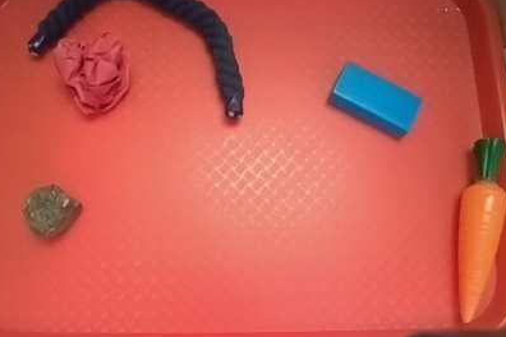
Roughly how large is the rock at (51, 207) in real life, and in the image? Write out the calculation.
Actual span ≈ 3.3 cm
Endpoints: (33, 231), (64, 191)
Span in pixels = √((64 - 33)² + (231 - 191)²) = 51 px
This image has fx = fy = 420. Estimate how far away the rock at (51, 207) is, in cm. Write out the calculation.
Depth = focal length · actual span / span in pixels = 420 · 3.3 / 51 = 27.2 cm
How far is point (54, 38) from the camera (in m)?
0.307
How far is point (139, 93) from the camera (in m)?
0.308
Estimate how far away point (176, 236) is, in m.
0.294
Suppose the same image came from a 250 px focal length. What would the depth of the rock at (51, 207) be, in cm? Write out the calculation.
Depth = focal length · actual span / span in pixels = 250 · 3.3 / 51 = 16.2 cm
